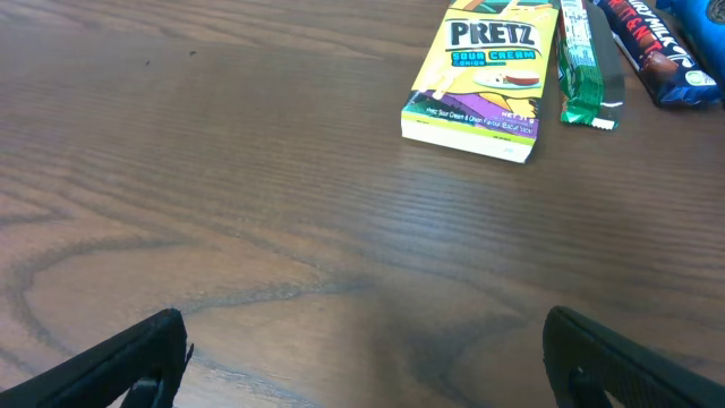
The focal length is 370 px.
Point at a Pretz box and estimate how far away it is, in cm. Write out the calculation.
Pixel: (483, 69)
Edges: (424, 63), (545, 83)
Size in the image = √((545 − 424)² + (83 − 63)²) = 123 px
Physical size ≈ 7.6 cm
Depth = focal length × physical size / size in the image = 370 × 7.6 / 123 = 22.9 cm
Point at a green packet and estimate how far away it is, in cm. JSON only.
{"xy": [580, 62], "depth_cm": 23.5}
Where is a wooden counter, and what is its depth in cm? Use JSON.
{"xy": [228, 170], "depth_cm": 23.9}
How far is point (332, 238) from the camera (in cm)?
20.9
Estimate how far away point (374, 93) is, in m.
0.27
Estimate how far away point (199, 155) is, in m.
0.25
